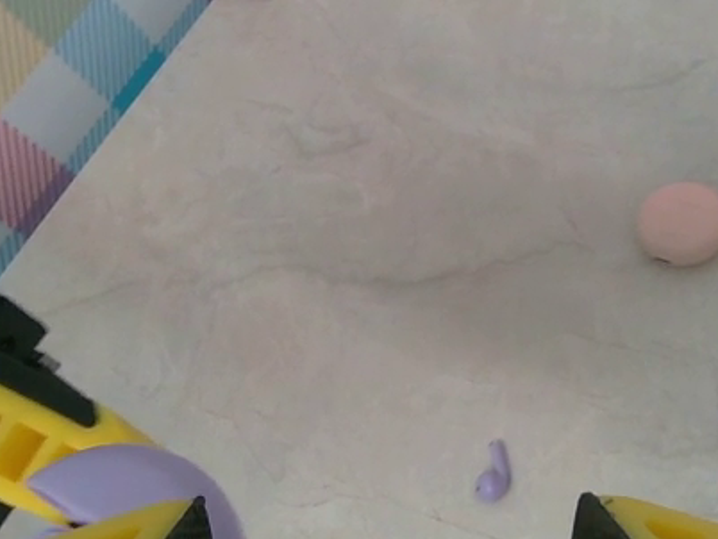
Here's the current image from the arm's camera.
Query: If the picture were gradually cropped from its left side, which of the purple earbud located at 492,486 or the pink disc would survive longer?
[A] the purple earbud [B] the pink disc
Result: [B]
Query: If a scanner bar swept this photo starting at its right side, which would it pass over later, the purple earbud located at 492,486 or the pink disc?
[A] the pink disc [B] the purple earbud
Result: [B]
